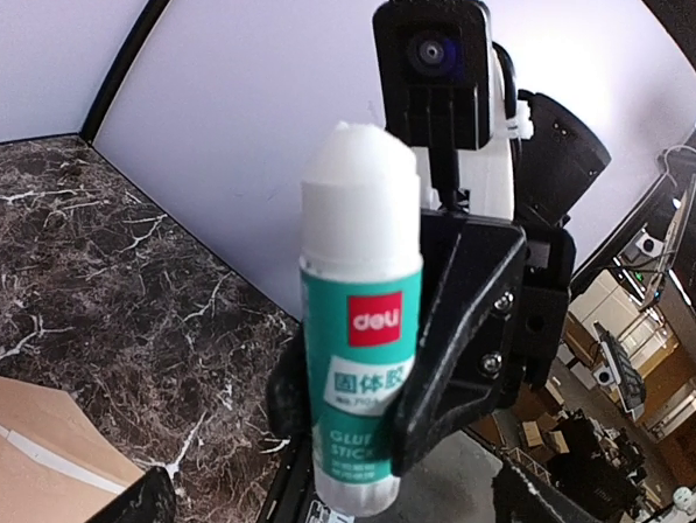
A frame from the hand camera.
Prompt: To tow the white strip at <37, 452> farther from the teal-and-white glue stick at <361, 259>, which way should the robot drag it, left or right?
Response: left

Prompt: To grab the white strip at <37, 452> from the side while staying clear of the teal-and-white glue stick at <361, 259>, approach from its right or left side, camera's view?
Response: left

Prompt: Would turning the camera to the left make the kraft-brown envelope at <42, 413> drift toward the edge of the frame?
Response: no

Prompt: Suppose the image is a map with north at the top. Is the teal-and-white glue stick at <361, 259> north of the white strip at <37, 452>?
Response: yes

